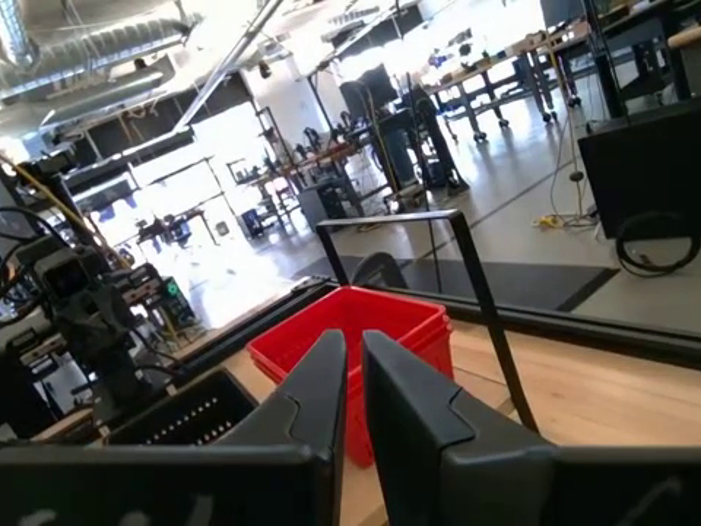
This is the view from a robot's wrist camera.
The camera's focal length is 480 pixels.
| the black basket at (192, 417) relative to gripper | 114 mm left, 204 mm down and 233 mm forward |
